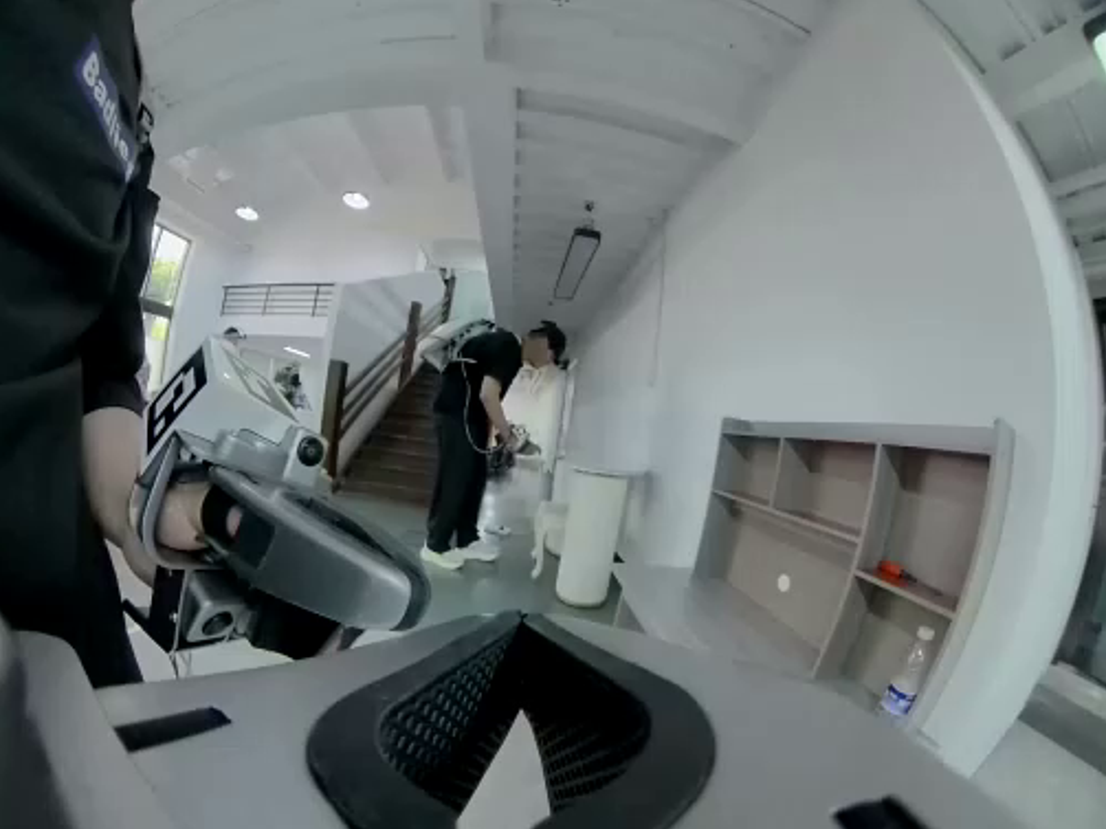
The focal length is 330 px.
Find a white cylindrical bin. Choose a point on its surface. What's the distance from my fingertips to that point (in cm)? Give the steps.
Where the fingertips would meet: at (501, 602), depth ≈ 10.7 cm
White cylindrical bin: at (596, 491), depth ≈ 153.7 cm
Ahead = object depth - fingertip depth = 153.7 - 10.7 = 143.0 cm
Right of the fingertips ≈ 36.2 cm
Down from the fingertips ≈ 16.0 cm
Total distance = sqrt(ahead^2 + right^2 + down^2) = sqrt(143.0^2 + 36.2^2 + 16.0^2) = 148.4 cm
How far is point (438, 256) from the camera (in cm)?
502.1
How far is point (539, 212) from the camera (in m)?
2.199
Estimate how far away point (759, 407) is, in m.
1.046
